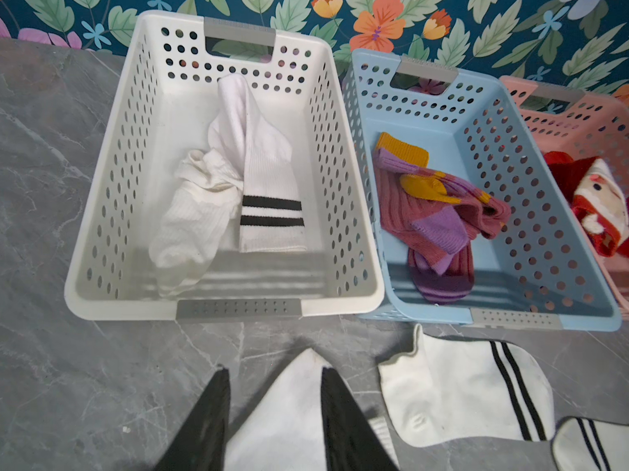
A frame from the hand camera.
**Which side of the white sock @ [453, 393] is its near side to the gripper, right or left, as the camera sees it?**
Left.

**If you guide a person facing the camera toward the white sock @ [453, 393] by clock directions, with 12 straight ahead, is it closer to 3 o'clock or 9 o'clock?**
9 o'clock.

